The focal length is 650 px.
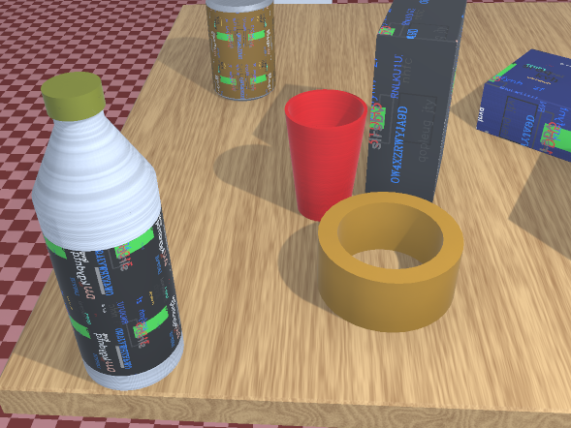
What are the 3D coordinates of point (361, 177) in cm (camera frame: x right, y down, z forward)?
(7.1, -3.4, 61.3)

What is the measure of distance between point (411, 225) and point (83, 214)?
0.873 ft

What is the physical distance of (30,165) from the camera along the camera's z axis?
190.8cm

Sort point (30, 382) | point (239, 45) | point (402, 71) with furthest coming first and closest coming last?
point (239, 45) > point (402, 71) > point (30, 382)

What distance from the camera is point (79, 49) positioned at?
257.4 cm

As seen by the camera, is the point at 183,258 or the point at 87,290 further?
the point at 183,258

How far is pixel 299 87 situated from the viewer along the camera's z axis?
2.503 feet

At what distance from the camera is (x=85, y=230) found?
0.339 metres

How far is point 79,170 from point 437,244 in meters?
0.273

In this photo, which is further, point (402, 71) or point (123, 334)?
point (402, 71)

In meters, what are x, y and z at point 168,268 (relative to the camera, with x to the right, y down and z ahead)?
(-0.073, 0.034, 0.398)

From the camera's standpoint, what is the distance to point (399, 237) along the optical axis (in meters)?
0.519

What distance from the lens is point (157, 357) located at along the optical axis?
1.365 feet

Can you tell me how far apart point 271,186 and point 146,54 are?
6.827 feet

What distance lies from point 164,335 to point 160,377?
0.114ft

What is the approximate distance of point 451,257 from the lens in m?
0.450

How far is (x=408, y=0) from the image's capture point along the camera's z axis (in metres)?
0.542
